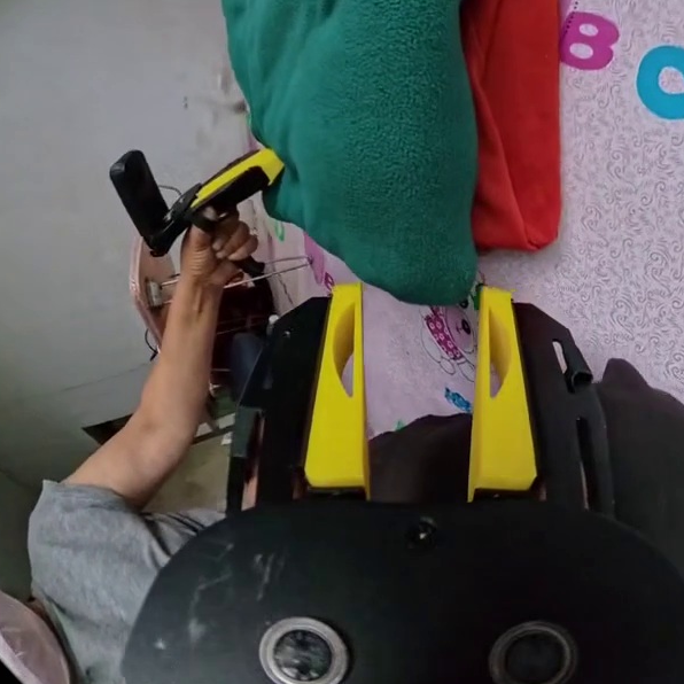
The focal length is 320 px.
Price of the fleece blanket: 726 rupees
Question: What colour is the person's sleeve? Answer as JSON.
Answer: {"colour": "grey"}

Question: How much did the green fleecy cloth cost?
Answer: The photo doesn't show what it cost, so I can't tell.

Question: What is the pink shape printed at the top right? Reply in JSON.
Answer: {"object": "letter B"}

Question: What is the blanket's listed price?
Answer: 726 rupees

Question: How much is the distance from the folded red garment near <515, 65> to the surface at <609, 62>? A rough figure will do.
Answer: Roughly 5 centimeters in a straight line.

